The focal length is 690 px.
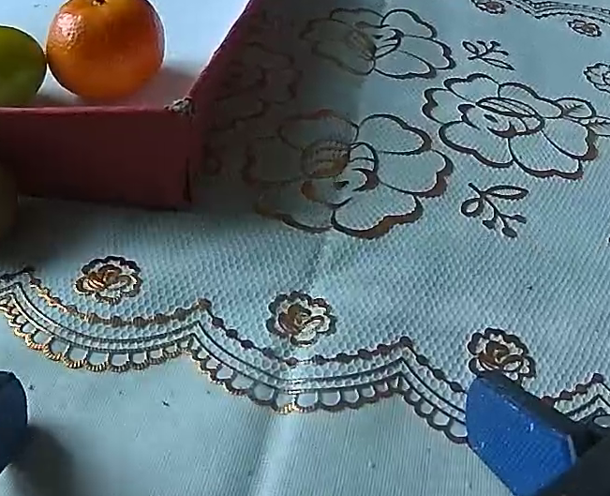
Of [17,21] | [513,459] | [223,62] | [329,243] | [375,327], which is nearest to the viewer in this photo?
[513,459]

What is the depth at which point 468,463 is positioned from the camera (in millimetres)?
149

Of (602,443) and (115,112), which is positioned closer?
(602,443)

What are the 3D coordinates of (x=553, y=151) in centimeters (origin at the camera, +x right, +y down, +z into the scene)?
(8.9, -3.4, 23.9)

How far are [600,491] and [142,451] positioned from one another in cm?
10.1

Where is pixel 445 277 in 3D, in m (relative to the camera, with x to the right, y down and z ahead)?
(0.039, 0.008, 0.192)

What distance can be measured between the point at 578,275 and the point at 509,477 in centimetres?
9.4

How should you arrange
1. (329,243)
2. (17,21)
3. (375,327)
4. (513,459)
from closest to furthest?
(513,459) → (375,327) → (329,243) → (17,21)

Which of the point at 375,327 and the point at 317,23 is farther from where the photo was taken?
the point at 317,23

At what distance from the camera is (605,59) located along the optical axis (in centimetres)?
30.4

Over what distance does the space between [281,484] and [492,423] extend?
0.046 m

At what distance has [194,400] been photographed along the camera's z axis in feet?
0.518

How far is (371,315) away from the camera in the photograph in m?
0.180

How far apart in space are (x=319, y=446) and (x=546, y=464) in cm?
5.9

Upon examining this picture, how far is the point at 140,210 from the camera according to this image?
20.4 centimetres

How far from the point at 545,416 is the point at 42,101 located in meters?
0.208

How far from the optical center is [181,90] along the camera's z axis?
0.823 ft

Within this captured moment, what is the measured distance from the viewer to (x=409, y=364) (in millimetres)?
169

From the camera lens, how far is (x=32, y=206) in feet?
0.663

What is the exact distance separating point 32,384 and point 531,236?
0.147 metres

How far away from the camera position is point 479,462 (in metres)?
0.150

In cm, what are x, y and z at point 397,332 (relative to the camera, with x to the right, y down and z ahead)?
(2.4, 2.1, 17.6)
